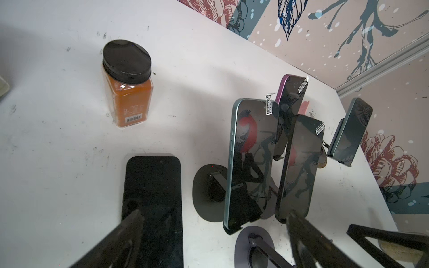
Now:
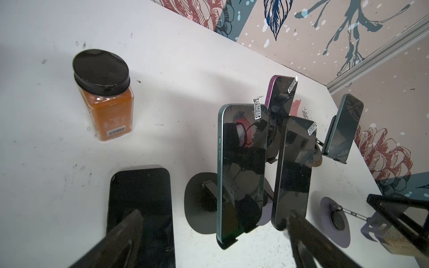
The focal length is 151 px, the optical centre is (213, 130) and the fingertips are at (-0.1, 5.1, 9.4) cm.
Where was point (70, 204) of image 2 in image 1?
[90, 183]
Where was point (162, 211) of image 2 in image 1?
[172, 197]
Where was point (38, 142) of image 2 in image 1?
[63, 123]
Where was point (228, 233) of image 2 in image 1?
[234, 221]
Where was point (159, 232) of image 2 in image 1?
[169, 215]
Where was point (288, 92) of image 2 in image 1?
[298, 91]
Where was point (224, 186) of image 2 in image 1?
[233, 177]
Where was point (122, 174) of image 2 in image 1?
[137, 159]
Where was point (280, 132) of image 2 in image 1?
[287, 131]
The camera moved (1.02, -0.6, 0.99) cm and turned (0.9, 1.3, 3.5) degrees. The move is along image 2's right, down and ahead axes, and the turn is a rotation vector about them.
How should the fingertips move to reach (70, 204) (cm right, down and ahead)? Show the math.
Match in image 1: (90, 183)
Lens distortion: small
Corrected for the turn = (90, 183) rotated by (-0.9, -1.3, -3.5) degrees = (87, 194)
Shift in x = 87 − 70 = 17 px
Pixels from centre = 87 − 213 = -126 px
Depth = (focal length × move right − pixels from centre × move ahead) ÷ shift = (151 × 1.02 − (-126) × 0.99) ÷ 17 = (154.02 − (-124.74)) ÷ 17 = 278.76 ÷ 17 = 16.4 cm
Right of the camera ≈ -15.6 cm
Down from the camera ≈ 7.6 cm
Offset = (right, down, depth) − fingertips = (-15.6, 7.6, 16.4) − (-0.1, 5.1, 9.4) = (-15.5, 2.5, 7.0) cm
Between the fingers? no
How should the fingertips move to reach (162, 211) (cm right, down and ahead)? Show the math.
Match in image 1: (172, 197)
Lens distortion: small
Corrected for the turn = (172, 197) rotated by (-0.9, -1.3, -3.5) degrees = (172, 203)
Shift in x = 172 − 162 = 10 px
Pixels from centre = 172 − 213 = -41 px
Depth = (focal length × move right − pixels from centre × move ahead) ÷ shift = (151 × 1.02 − (-41) × 0.99) ÷ 10 = (154.02 − (-40.59)) ÷ 10 = 194.61 ÷ 10 = 19.5 cm
Right of the camera ≈ -6.6 cm
Down from the camera ≈ 9.8 cm
Offset = (right, down, depth) − fingertips = (-6.6, 9.8, 19.5) − (-0.1, 5.1, 9.4) = (-6.5, 4.7, 10.1) cm
Between the fingers? no
